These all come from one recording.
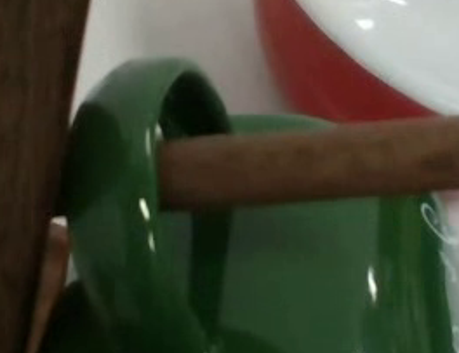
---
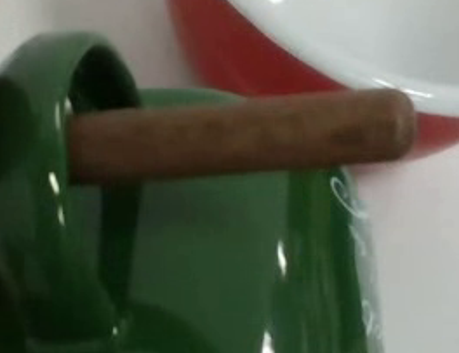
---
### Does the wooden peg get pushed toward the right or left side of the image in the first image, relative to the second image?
right

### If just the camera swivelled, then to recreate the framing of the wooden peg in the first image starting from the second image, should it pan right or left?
left

